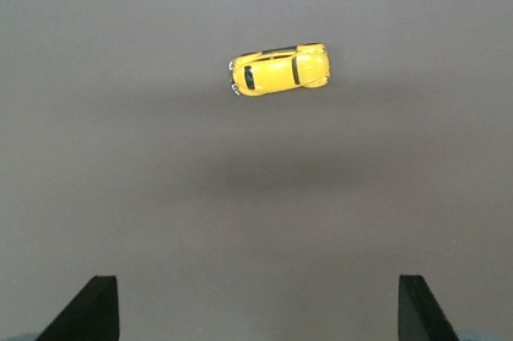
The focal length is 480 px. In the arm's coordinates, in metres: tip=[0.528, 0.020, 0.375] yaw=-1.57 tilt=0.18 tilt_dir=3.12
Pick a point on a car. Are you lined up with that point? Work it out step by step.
Car: pixel (279, 70)
Going straight down, the gripper lands at: (280, 73)
Error right in the picture ≈ -0.001 m
Error up in the picture ≈ 0.002 m
Picture right, in the arm's axes = (cos(yaw), sin(yaw)) = (cos(-1.57), sin(-1.57)) = (0.001, -1.000)
Picture up, in the arm's axes = (-sin(yaw), cos(yaw)) = (1.000, 0.001)
Move = error right · picture right + error up · picture up = -0.001 · (0.001, -1.000) + 0.002 · (1.000, 0.001) = (0.002, 0.001) m
New position = tip + move = (0.528, 0.020) + (0.002, 0.001) = (0.530, 0.021) m
Length of the move = √(0.002² + 0.001²) = 0.002 m
Lined up (within 0.02 m)? 0.002 < 0.02, so yes
